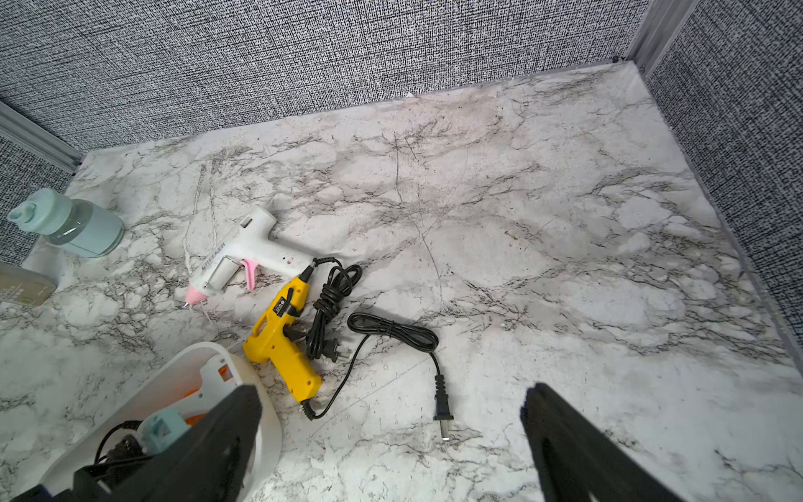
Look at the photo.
> If the gripper's lateral error is its position minus the black label at (280, 308)'s, with leftward positive in the camera view, is that error positive or negative?
Options: negative | positive
negative
> If a printer prints this photo starting from its bottom edge, which of the yellow glue gun at (282, 347) or the white glue gun at (257, 254) gets printed first?
Options: the yellow glue gun | the white glue gun
the yellow glue gun
> Rotate this image 180 degrees: would the yellow glue gun at (282, 347) then appear lower than the white glue gun at (257, 254)?
Options: no | yes
no
